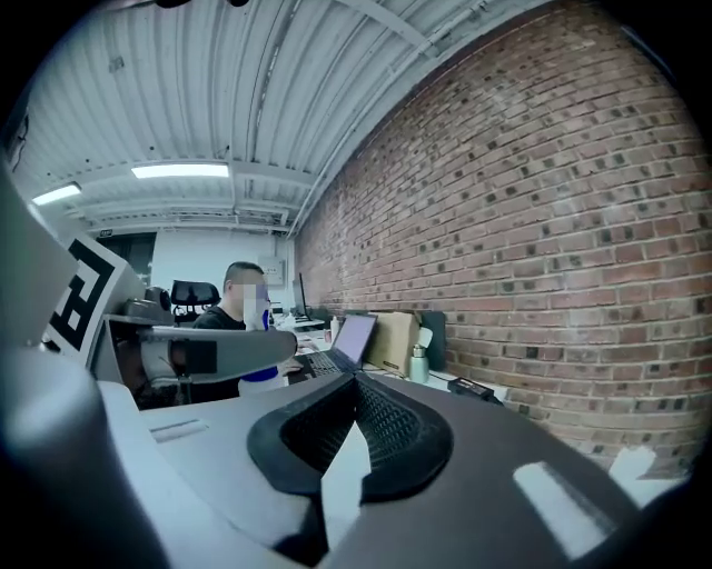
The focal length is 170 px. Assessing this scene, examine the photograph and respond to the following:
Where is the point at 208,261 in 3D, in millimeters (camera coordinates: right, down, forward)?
(-2813, -449, 2563)

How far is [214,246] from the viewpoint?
8.637ft

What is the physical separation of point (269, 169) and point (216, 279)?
223.5cm

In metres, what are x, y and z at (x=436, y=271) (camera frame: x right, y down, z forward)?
(0.365, -0.062, 0.727)

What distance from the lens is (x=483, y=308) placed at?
547 millimetres

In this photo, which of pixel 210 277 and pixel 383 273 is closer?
pixel 383 273

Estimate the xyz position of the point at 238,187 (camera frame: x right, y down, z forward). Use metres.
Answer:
(-1.744, -1.449, 1.968)

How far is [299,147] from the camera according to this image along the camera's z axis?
1536mm

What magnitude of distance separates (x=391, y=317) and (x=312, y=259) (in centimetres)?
183.1

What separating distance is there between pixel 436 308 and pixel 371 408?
0.728m

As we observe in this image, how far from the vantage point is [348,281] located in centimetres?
141.2

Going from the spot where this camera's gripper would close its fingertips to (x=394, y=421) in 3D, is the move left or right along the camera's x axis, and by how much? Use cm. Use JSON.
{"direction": "right", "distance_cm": 2.6}

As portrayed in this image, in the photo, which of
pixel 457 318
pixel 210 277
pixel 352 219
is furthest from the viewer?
pixel 210 277

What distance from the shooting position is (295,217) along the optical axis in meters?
2.955

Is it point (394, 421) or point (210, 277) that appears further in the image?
point (210, 277)

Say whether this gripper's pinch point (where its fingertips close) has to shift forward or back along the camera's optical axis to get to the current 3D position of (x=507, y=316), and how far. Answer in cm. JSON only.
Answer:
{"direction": "forward", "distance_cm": 36.2}

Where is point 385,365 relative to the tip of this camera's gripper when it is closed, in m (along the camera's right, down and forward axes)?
(0.124, 0.276, 0.543)

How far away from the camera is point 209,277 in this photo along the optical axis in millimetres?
2548

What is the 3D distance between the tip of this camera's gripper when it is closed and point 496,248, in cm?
67.9

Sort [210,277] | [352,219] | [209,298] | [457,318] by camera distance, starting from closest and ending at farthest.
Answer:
1. [457,318]
2. [209,298]
3. [352,219]
4. [210,277]

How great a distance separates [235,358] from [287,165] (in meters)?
2.440

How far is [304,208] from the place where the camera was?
2.354 meters

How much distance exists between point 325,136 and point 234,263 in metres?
1.728

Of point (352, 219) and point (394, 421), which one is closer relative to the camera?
point (394, 421)

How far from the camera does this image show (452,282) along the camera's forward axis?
66.2 centimetres

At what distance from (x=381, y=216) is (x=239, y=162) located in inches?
76.31

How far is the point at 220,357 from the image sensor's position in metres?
0.083
